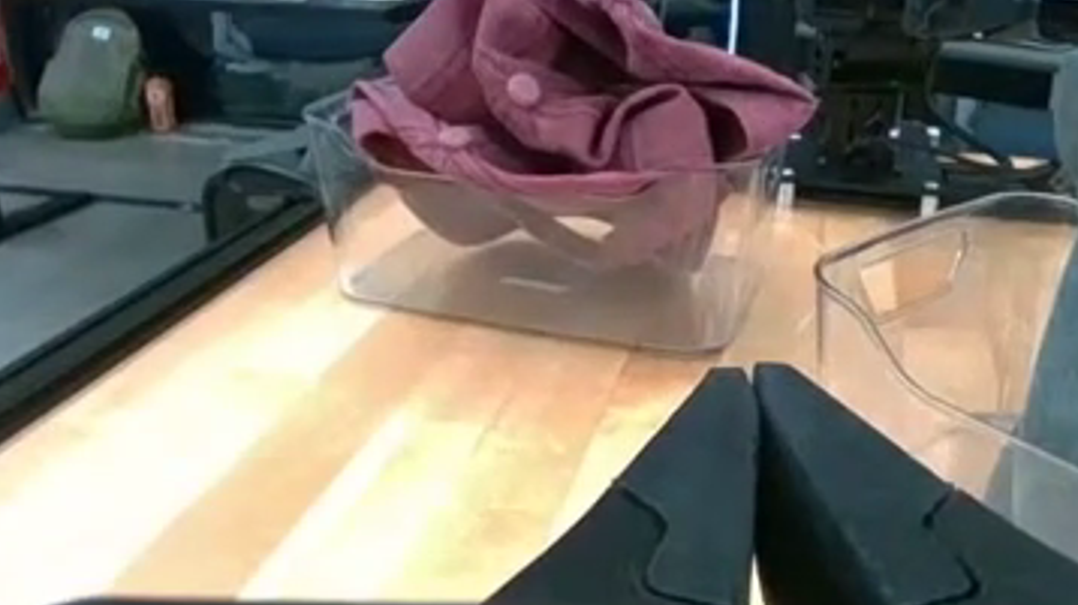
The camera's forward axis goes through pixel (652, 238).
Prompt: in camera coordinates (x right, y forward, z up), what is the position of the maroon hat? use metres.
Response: -0.055, 0.500, 0.069

